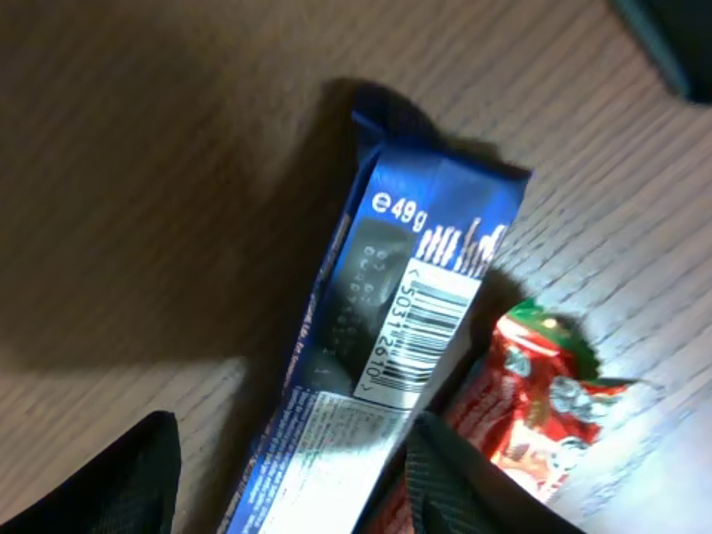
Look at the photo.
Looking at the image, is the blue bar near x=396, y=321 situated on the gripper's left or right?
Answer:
Right.
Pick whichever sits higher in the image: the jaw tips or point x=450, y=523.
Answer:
The jaw tips.
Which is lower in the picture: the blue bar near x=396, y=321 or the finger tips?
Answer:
The finger tips.
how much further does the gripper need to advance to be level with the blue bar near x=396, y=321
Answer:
0.8 centimetres.
